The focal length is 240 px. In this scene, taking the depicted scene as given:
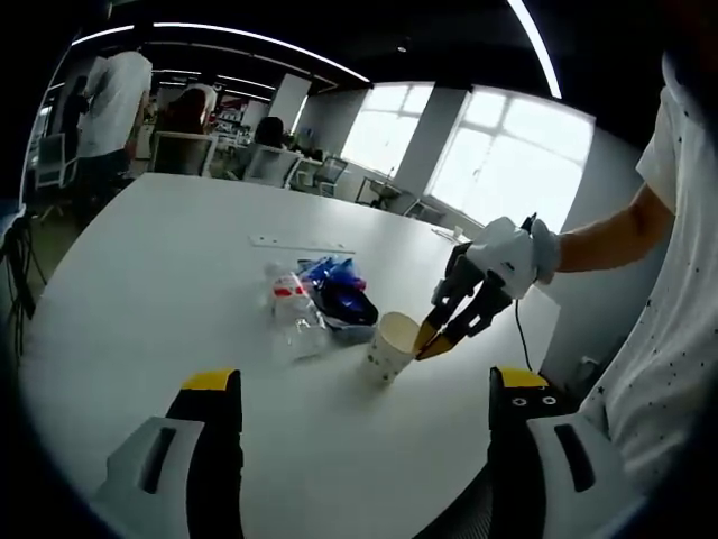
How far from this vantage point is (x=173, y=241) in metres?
0.362

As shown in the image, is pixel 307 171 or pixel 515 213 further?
pixel 307 171

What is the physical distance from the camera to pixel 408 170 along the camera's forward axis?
3104 millimetres

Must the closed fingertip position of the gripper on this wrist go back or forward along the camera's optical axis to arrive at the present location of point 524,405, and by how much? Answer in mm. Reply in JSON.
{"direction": "back", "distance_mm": 60}

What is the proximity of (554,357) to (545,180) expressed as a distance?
1.779 metres

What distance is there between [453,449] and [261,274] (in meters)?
0.419

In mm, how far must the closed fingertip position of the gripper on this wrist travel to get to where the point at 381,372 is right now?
178

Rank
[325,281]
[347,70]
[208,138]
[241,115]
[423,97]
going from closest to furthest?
[325,281]
[208,138]
[423,97]
[347,70]
[241,115]

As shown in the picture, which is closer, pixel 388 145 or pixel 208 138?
pixel 208 138

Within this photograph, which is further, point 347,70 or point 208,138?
point 347,70

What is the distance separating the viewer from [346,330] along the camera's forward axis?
0.366 metres

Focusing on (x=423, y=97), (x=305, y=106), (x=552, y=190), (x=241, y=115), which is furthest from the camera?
(x=305, y=106)

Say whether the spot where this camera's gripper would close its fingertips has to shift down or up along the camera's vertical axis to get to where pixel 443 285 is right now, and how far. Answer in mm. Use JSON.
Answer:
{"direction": "up", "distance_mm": 31}

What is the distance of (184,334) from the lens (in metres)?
0.225

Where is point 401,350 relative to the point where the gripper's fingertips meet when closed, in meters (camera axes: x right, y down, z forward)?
(0.043, 0.042, 0.129)

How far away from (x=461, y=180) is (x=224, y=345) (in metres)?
2.948

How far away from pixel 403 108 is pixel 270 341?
4125 millimetres

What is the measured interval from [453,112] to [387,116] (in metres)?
1.426

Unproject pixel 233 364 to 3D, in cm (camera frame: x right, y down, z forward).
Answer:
(-15.4, 11.2, 23.0)

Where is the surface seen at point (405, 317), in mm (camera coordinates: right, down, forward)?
(54, 66, 313)

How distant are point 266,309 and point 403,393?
23.6cm

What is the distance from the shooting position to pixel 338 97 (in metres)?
4.643

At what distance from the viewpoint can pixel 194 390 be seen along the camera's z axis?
0.232ft

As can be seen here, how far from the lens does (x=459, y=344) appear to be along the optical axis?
453 millimetres

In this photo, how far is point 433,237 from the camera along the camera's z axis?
133.6cm

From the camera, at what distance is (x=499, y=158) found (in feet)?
7.164

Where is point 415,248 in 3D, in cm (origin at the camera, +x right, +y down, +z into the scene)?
(20.6, -8.0, 95.7)
